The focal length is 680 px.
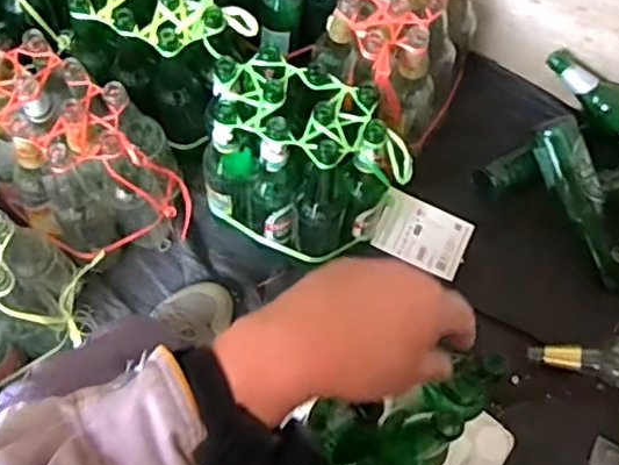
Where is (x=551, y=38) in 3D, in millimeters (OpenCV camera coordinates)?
(368, -296, 1056)

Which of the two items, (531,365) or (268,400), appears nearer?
(268,400)

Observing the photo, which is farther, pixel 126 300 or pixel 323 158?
pixel 126 300

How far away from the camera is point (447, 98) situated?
1.077 m

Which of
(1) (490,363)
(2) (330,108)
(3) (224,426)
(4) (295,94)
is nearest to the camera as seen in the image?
(3) (224,426)

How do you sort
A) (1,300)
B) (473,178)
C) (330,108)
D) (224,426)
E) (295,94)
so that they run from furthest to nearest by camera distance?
(473,178) > (295,94) > (330,108) > (1,300) > (224,426)

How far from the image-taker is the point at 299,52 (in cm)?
107.2

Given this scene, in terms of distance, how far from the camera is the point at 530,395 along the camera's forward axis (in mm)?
970

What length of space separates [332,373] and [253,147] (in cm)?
59.5

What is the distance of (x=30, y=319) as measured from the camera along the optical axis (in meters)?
0.795

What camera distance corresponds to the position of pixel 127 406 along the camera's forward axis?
0.354 meters

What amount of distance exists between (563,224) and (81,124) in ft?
2.286

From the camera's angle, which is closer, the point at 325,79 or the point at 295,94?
the point at 325,79

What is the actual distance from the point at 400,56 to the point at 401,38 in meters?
0.024

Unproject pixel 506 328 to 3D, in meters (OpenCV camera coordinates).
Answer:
(0.292, 0.142, 1.025)

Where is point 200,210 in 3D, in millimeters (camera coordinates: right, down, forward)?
(-171, -34, 1048)

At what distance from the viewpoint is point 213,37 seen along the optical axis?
884 millimetres

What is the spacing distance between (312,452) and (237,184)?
0.582m

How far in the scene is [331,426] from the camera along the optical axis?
63.3 cm

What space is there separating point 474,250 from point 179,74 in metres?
0.514

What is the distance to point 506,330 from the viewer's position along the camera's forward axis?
1.023m

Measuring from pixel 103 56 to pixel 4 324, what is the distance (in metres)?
0.398

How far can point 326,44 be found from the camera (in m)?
0.976
